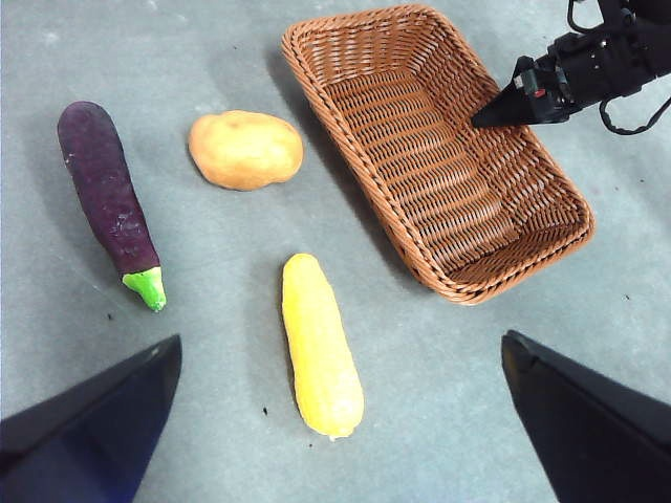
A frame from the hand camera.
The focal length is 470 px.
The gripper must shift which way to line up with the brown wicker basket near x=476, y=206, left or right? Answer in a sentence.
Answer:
In the photo, the brown wicker basket near x=476, y=206 is found to the right of the gripper.
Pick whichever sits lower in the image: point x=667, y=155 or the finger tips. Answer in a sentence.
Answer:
The finger tips are lower in the image.
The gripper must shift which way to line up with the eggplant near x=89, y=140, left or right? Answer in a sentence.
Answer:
In the photo, the eggplant near x=89, y=140 is found to the left of the gripper.
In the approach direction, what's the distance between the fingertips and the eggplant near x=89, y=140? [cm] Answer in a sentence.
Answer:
In the gripper's forward direction, the gap from the tips to the eggplant near x=89, y=140 measures 23.9 cm.
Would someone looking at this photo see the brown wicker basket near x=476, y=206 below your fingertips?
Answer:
No.
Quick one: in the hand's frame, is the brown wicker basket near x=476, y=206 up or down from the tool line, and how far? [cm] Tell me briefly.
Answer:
Move the gripper 5.2 cm down.
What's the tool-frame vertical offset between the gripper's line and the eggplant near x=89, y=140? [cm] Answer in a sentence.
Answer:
In gripper coordinates, the vertical delta from the gripper's pointing axis to the eggplant near x=89, y=140 is 2.6 cm up.
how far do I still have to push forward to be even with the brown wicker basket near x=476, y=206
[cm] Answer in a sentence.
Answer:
To be level with the brown wicker basket near x=476, y=206, the gripper must still advance 34.7 cm.
